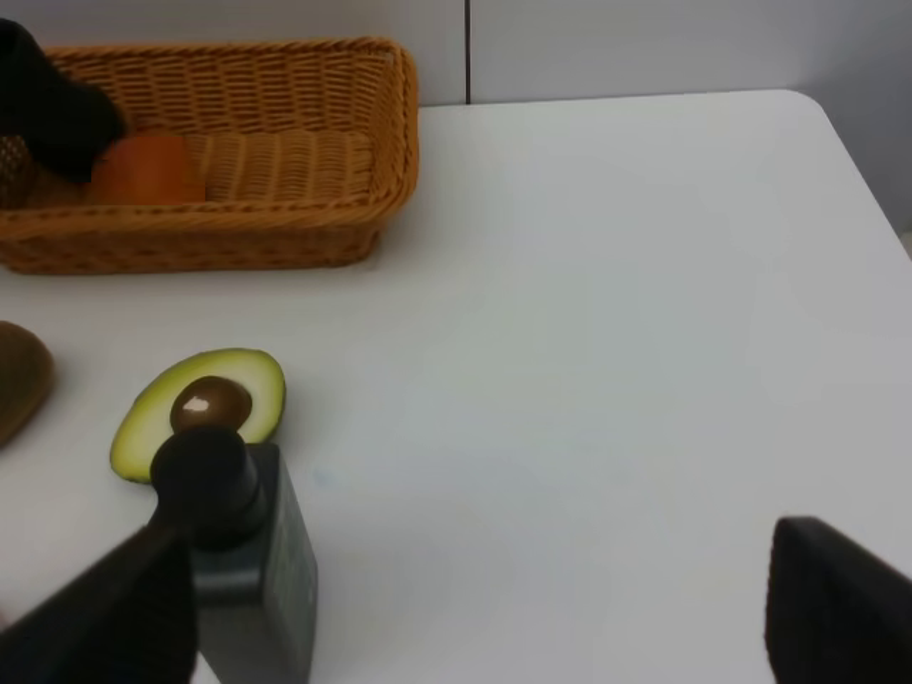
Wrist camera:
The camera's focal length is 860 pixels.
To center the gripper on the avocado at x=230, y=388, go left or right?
left
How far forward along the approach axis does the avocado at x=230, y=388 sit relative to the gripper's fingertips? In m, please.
approximately 0.290 m
